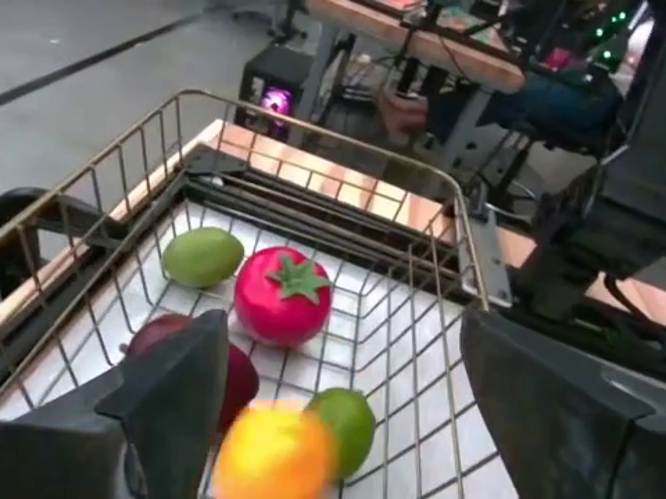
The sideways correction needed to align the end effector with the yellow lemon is 2.2 centimetres left.
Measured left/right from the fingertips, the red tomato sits 2.5 centimetres left.
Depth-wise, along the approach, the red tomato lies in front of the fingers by 16.9 centimetres.
